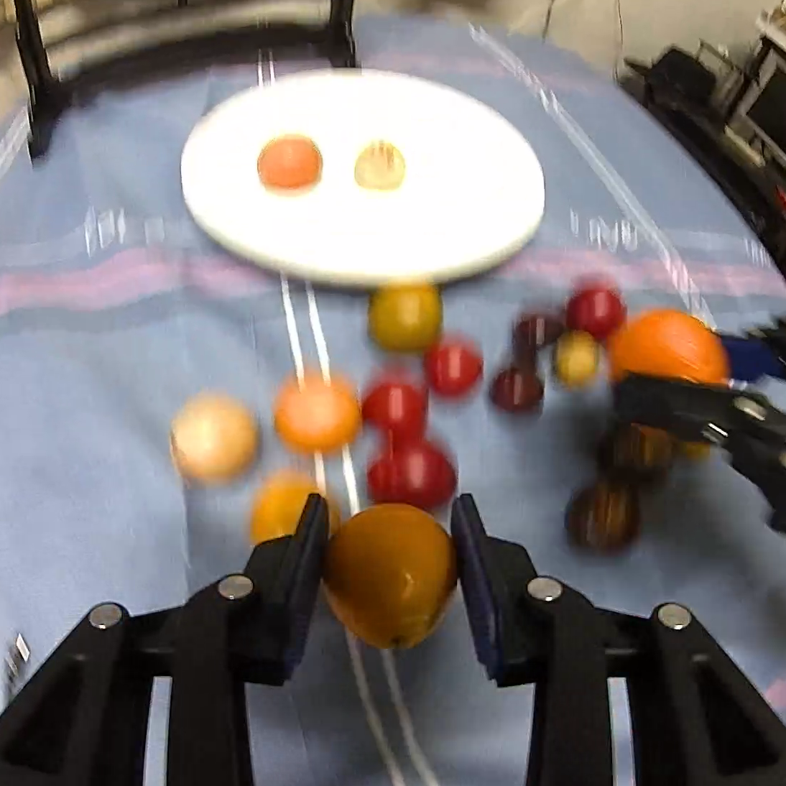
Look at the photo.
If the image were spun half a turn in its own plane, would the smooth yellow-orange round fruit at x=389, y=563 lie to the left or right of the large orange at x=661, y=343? right
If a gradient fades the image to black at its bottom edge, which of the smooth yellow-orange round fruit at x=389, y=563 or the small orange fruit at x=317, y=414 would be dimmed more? the smooth yellow-orange round fruit
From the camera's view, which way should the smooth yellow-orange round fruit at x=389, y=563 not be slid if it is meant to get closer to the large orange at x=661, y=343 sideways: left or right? left
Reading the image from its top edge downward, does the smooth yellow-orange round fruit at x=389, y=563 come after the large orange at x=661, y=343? yes
